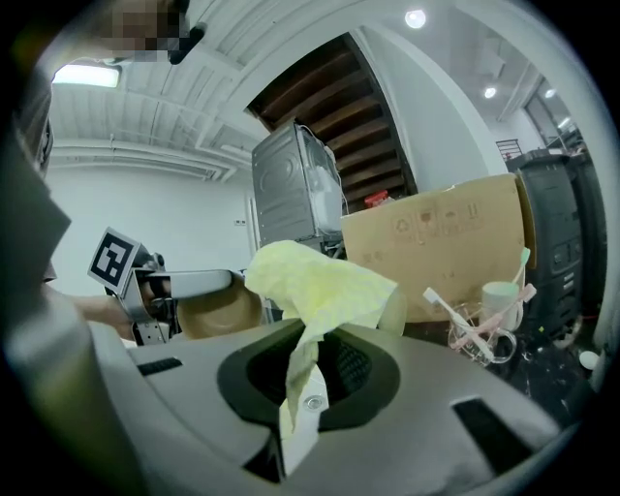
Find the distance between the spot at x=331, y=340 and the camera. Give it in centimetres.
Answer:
8.1
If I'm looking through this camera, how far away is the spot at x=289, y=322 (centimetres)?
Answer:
9.2
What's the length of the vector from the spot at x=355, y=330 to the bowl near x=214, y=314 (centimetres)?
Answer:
20.0
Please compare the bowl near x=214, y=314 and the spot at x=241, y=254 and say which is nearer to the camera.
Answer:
bowl near x=214, y=314
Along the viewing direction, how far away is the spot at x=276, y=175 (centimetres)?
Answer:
90.5
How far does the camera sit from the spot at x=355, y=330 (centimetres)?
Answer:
7.9
